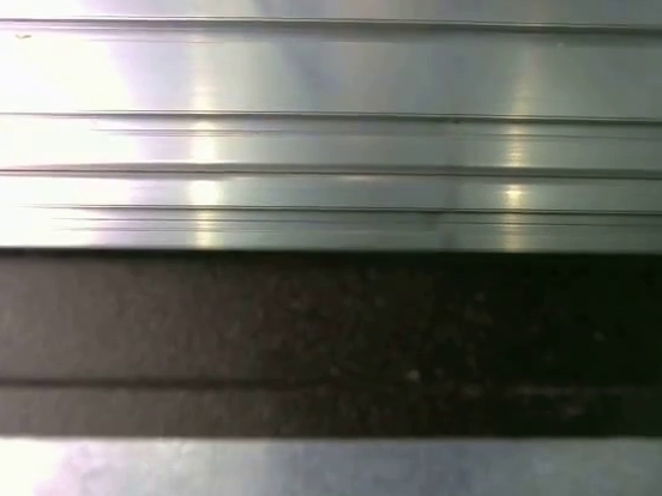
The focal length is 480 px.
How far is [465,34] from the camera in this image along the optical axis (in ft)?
0.653

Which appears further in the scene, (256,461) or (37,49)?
(37,49)

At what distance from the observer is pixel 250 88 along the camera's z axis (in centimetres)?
20.1

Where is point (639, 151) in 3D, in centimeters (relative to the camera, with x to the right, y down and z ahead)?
(13.2, -4.1, 20.1)

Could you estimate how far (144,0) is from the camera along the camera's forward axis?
201 millimetres

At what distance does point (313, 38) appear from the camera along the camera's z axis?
0.656 feet

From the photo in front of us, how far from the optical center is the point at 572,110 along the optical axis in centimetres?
19.9

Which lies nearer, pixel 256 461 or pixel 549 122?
pixel 256 461

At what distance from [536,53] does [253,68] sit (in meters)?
0.119

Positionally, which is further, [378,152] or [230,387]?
[378,152]

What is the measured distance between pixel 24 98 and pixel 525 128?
0.213 metres

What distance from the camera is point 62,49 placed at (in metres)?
0.202

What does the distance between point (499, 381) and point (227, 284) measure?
0.019m

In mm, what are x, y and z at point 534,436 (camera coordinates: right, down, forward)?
(13, 12, 30)

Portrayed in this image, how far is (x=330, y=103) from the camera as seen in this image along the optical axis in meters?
0.200

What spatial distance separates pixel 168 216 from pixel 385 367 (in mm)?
192

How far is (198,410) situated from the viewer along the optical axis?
0.100ft

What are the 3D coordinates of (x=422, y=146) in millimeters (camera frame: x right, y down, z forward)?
(39, -43, 201)

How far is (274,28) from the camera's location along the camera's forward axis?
0.656 ft

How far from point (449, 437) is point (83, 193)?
213 mm

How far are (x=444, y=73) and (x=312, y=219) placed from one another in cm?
8.3
